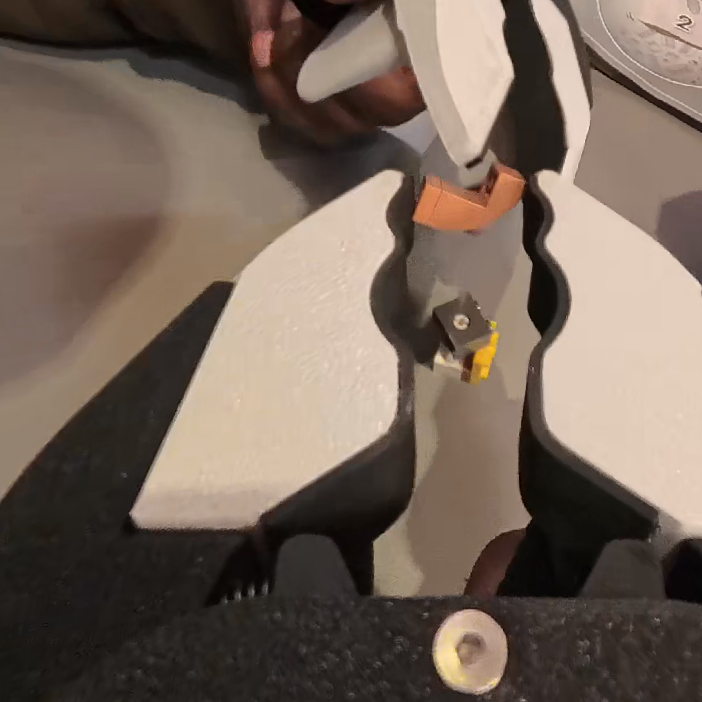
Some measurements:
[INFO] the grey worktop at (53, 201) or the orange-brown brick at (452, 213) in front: The orange-brown brick
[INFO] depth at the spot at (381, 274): 9.8 cm
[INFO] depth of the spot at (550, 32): 16.4 cm
